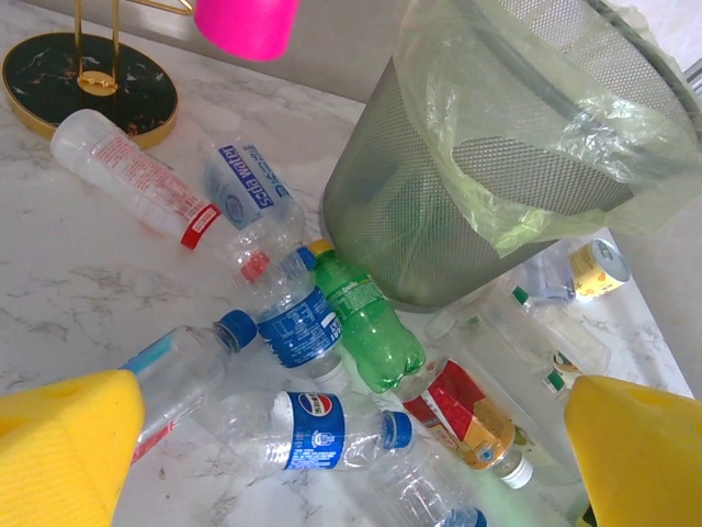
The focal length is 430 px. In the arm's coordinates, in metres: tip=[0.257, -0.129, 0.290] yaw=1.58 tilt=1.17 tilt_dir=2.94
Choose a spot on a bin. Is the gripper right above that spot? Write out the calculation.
Bin: pixel (439, 208)
Going straight down, the gripper lands at: (180, 501)
Error right in the picture ≈ 0.132 m
Error up in the picture ≈ 0.201 m
Picture right, in the arm's axes = (cos(yaw), sin(yaw)) = (cos(1.58), sin(1.58)) = (-0.009, 1.000)
Picture up, in the arm's axes = (-sin(yaw), cos(yaw)) = (-1.000, -0.009)
Move = error right × picture right + error up × picture up = 0.132 × (-0.009, 1.000) + 0.201 × (-1.000, -0.009) = (-0.202, 0.130) m
Target = tip + move = (0.257, -0.129) + (-0.202, 0.130) = (0.055, 0.001) m
Length of the move = √((-0.202)² + 0.130²) = 0.240 m
Lined up (within 0.02 m)? 0.240 ≥ 0.02, so no
